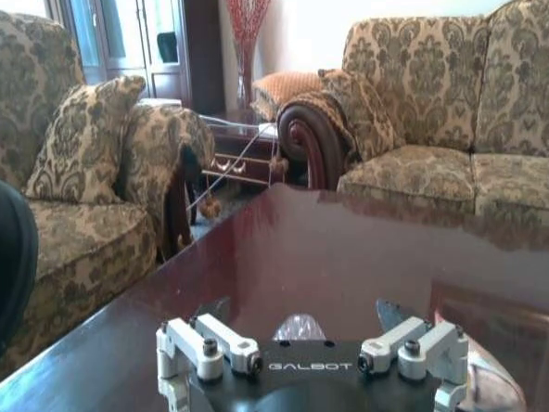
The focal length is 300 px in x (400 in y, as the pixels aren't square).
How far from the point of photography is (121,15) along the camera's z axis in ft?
8.14

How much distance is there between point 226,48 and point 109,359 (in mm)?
2377

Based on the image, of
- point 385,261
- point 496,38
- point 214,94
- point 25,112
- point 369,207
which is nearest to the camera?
point 385,261

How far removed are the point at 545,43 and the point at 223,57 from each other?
207.8cm

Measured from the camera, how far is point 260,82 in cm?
194.4

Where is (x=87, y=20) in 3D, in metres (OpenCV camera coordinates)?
(-1.654, -1.232, 2.735)

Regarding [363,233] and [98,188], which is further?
[98,188]

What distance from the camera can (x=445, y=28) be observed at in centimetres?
151.0

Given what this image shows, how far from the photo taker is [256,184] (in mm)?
1622

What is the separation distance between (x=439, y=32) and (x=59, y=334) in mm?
1828

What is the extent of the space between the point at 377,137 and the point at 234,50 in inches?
59.90

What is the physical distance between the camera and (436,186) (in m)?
1.11

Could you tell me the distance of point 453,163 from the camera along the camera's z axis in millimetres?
1292

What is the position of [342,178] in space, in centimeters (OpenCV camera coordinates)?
(29.8, -9.0, 129.9)

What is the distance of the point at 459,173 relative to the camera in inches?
46.49

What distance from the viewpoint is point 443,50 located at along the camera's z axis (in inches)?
59.53

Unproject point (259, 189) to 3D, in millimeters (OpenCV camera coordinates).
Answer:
(-80, -69, 1677)

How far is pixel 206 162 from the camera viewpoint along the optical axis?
1.23m

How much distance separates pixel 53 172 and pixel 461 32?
1857 millimetres

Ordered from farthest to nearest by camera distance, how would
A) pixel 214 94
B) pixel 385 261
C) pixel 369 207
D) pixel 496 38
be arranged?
pixel 214 94
pixel 496 38
pixel 369 207
pixel 385 261

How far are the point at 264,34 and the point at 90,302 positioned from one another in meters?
1.92

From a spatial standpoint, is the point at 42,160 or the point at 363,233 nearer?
the point at 363,233

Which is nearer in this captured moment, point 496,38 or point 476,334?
point 476,334
